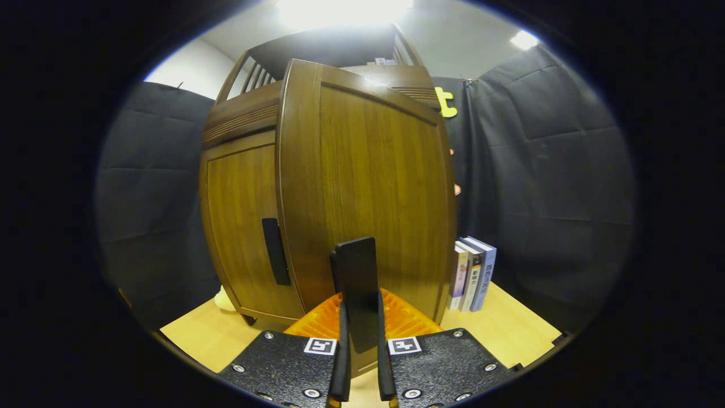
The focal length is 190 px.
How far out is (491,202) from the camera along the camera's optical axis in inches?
29.69

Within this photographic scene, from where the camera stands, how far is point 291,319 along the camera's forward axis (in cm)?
33.3

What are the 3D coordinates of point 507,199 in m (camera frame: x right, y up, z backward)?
(0.658, 0.047, -0.641)

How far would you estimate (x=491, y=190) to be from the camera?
0.754 m

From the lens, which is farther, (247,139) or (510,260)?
(510,260)

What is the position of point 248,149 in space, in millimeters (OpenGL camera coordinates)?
(-232, 135, -295)

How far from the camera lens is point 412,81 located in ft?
0.877

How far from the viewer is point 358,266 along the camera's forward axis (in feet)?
0.445

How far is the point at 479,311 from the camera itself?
39.4cm

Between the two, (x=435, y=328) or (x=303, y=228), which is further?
(x=303, y=228)

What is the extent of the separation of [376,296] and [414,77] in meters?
0.419

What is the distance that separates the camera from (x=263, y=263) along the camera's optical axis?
31.6 centimetres

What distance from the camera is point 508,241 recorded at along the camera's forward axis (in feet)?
2.012

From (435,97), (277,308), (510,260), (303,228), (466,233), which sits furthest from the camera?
(466,233)

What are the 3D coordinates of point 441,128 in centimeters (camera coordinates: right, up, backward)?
(14.3, 16.6, -28.2)

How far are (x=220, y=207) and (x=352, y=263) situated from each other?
353 millimetres

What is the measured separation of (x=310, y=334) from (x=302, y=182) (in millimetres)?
130

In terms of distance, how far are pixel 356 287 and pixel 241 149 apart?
362 mm

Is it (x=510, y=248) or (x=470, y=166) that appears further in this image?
(x=470, y=166)

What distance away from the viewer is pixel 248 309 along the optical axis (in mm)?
336

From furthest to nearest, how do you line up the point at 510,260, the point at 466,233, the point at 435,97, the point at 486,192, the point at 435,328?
the point at 466,233 → the point at 486,192 → the point at 510,260 → the point at 435,97 → the point at 435,328

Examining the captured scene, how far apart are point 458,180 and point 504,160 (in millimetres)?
316

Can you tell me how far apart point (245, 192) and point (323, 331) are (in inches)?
12.87
